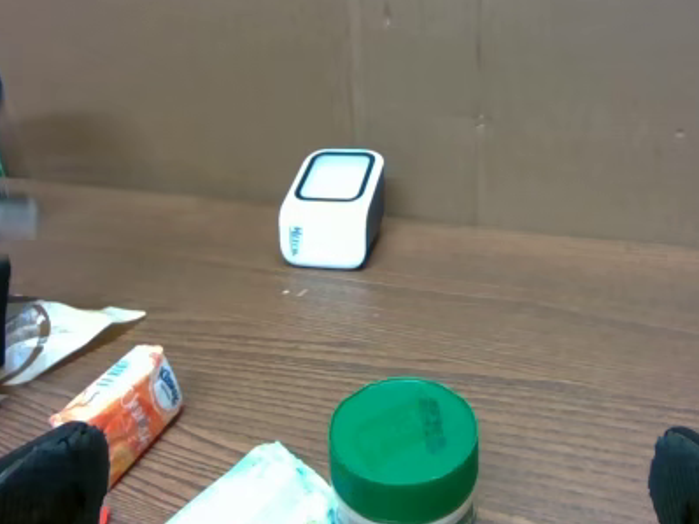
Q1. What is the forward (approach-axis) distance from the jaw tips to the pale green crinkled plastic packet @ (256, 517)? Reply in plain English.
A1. The axial distance from the jaws to the pale green crinkled plastic packet @ (256, 517) is 11.8 cm.

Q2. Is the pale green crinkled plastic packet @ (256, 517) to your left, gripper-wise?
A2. yes

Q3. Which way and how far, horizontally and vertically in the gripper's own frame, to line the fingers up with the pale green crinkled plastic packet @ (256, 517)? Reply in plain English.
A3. The sideways and vertical offset from the gripper's axis to the pale green crinkled plastic packet @ (256, 517) is 6.0 cm to the left and 15.8 cm down.

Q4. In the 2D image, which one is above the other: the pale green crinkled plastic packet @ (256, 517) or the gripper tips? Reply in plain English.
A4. The gripper tips appear above the pale green crinkled plastic packet @ (256, 517) in the 2D image.

